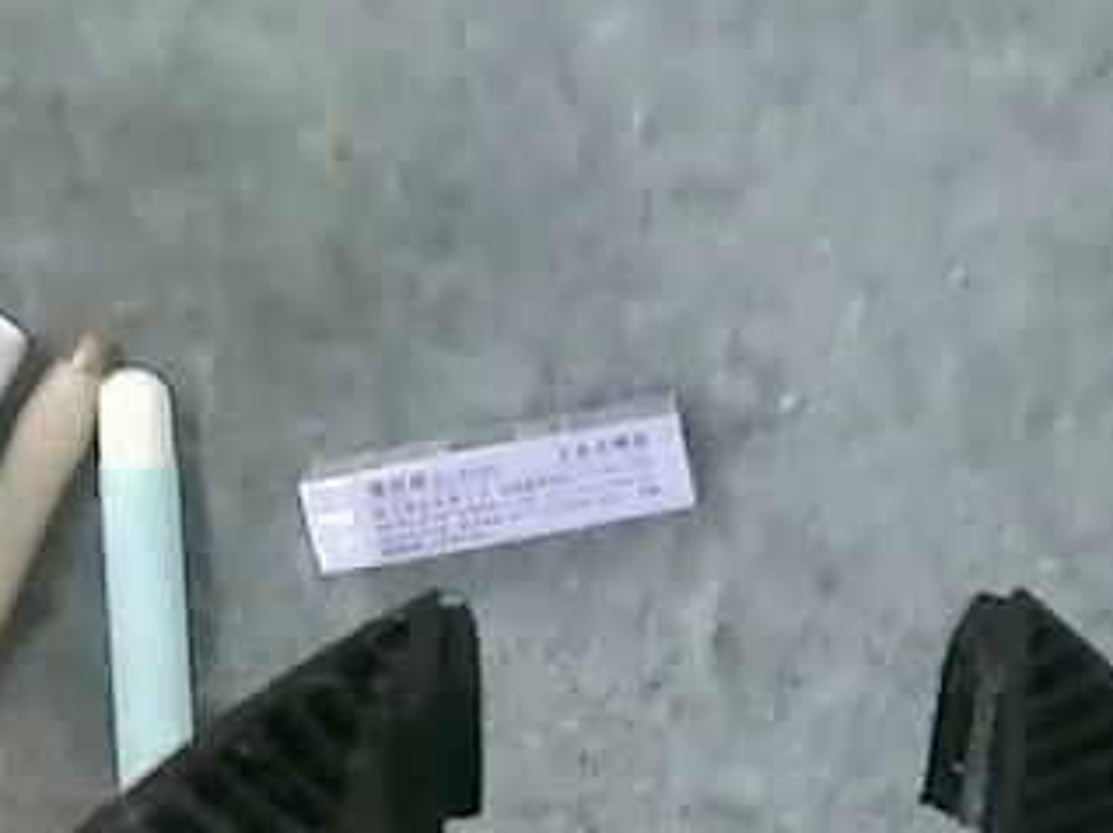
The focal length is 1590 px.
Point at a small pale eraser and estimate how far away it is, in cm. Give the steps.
Position in the image: (600, 467)
Edges: (309, 526), (683, 452)
Size in pixels = √((683 - 309)² + (526 - 452)²) = 381 px
Real size ≈ 6.1 cm
Distance from the camera = focal length × real size / size in pixels = 1590 × 6.1 / 381 = 25.5 cm
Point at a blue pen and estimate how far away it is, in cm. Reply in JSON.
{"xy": [141, 526], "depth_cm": 24.8}
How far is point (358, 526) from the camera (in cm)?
25.5
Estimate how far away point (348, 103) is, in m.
0.250
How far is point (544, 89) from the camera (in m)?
0.248
